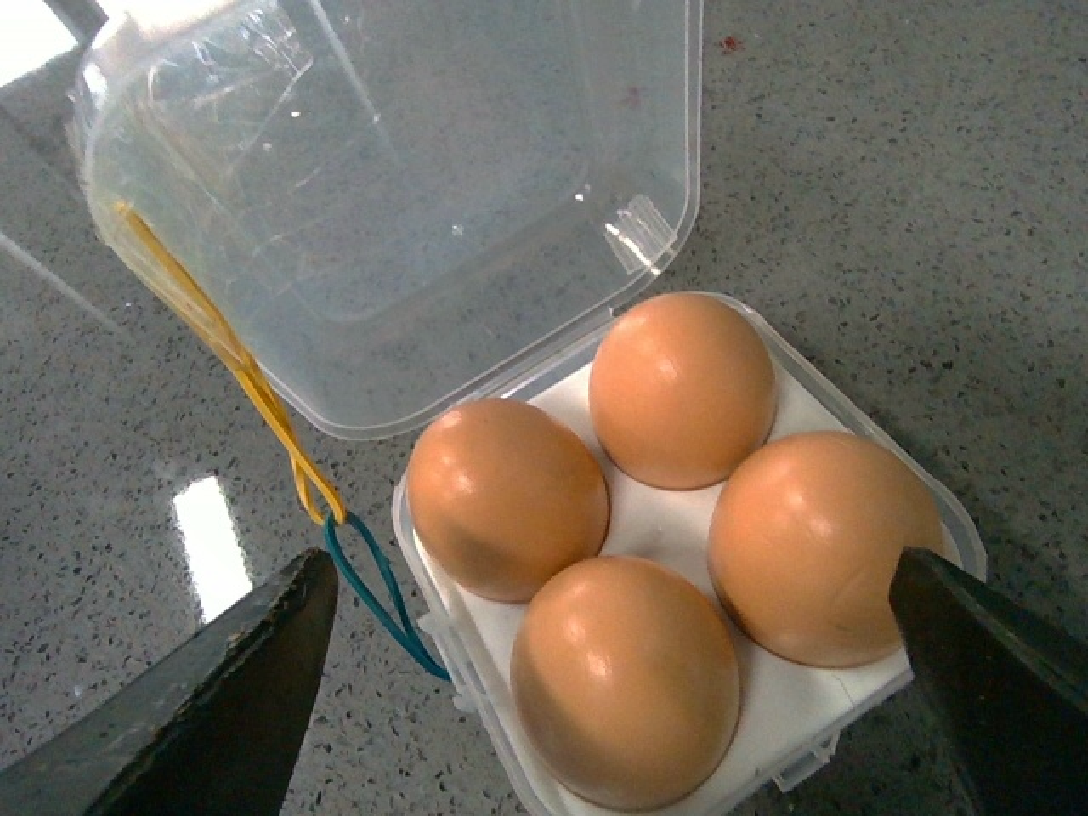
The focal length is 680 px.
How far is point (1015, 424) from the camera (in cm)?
17.0
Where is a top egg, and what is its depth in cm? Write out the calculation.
Location: (682, 378)
Endpoints: (612, 459), (748, 323)
Span in the image = sqrt((748 - 612)^2 + (459 - 323)^2) = 192 px
Physical span ≈ 4.1 cm
Depth = focal length * physical span / span in the image = 680 * 4.1 / 192 = 14.5 cm
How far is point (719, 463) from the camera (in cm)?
14.0
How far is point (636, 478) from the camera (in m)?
0.150
